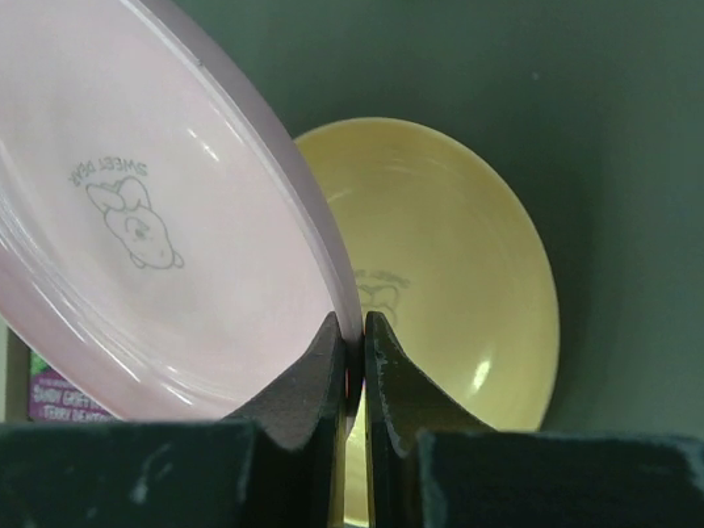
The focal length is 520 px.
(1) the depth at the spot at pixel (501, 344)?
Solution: About 0.231m
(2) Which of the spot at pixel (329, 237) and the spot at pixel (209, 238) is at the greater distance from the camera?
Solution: The spot at pixel (209, 238)
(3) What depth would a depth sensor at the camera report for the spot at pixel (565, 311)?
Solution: About 0.226m
